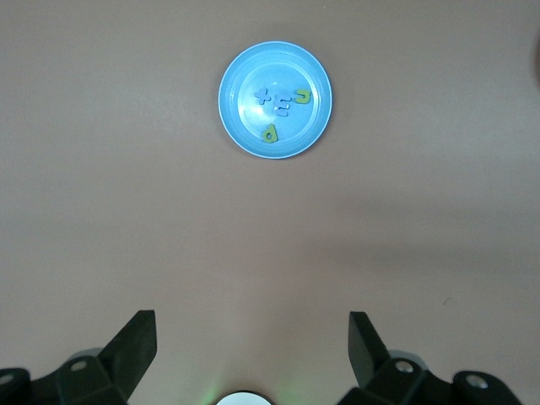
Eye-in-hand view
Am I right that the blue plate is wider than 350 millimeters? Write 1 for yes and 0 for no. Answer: 0
